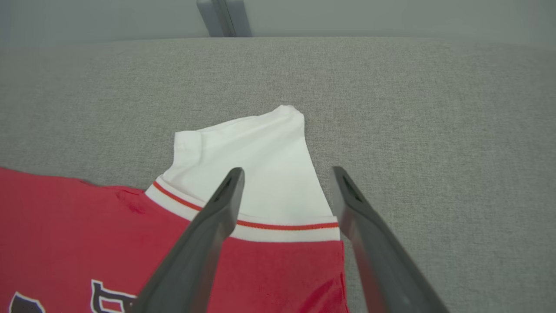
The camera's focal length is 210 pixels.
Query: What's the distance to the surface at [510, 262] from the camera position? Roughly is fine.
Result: 0.16m
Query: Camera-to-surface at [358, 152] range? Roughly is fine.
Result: 0.19m
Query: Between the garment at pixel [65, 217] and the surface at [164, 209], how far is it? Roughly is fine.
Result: 0.10m
